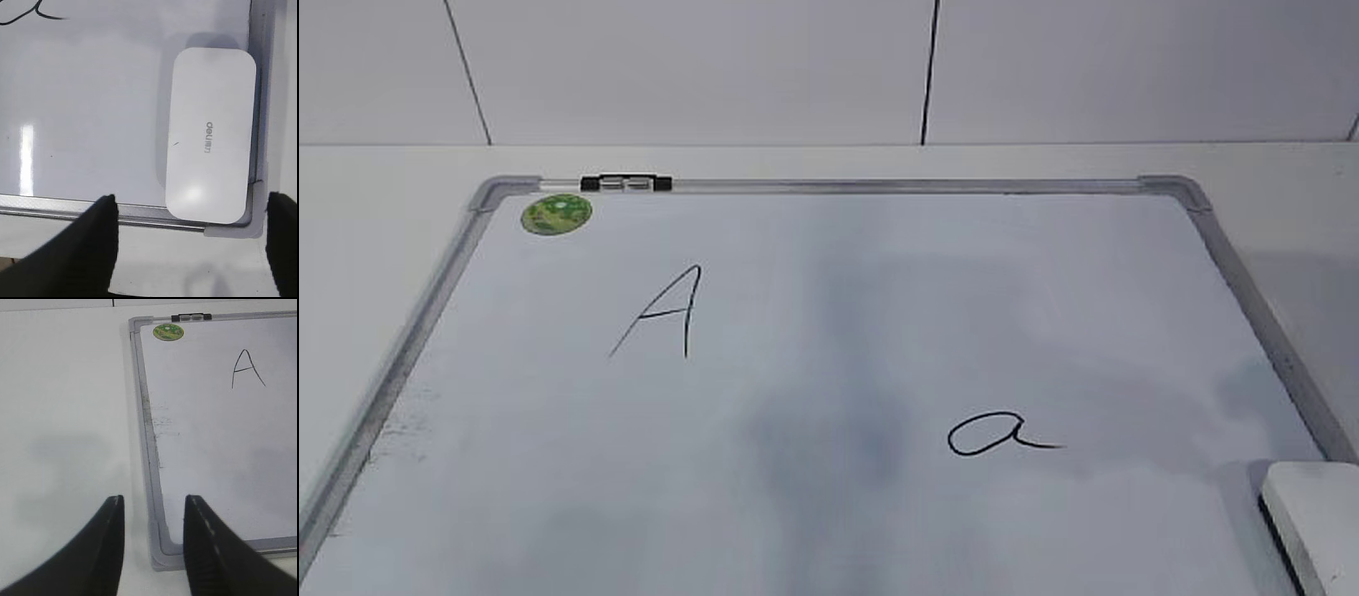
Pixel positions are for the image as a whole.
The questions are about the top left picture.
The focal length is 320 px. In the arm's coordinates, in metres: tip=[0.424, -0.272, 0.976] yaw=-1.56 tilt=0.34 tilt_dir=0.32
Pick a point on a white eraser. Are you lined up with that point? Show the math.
White eraser: at (210, 135)
Going straight down, the gripper lands at: (204, 162)
Error right in the image: about 0.004 m
Error up in the image: about 0.021 m
Image right, in the arm's axes = (cos(yaw), sin(yaw)) = (cos(-1.56), sin(-1.56)) = (0.011, -1.000)
Image up, in the arm's axes = (-sin(yaw), cos(yaw)) = (1.000, 0.011)
Move = error right * image right + error up * image up = 0.004 * (0.011, -1.000) + 0.021 * (1.000, 0.011) = (0.021, -0.004) m
Target = tip + move = (0.424, -0.272) + (0.021, -0.004) = (0.445, -0.276) m
Distance to move = sqrt(0.021^2 + (-0.004)^2) = 0.021 m
Lined up (within 0.02 m)? 0.021 >= 0.02, so no
